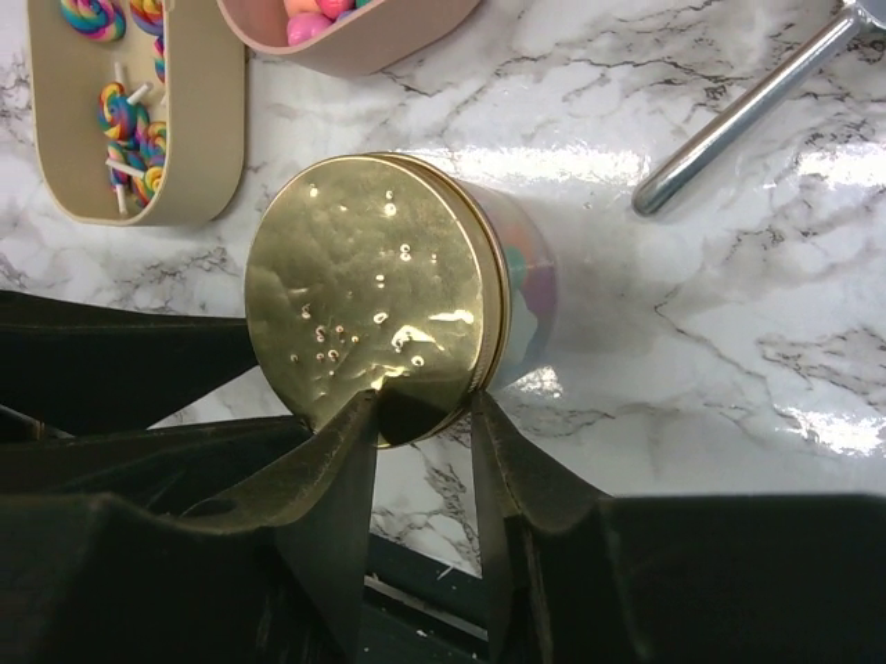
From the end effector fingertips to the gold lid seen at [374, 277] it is 0.038 metres.
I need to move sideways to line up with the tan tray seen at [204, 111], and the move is 0.093 metres left.
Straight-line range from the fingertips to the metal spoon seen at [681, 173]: 0.097 metres.
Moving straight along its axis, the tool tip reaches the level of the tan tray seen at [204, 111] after 0.133 metres.
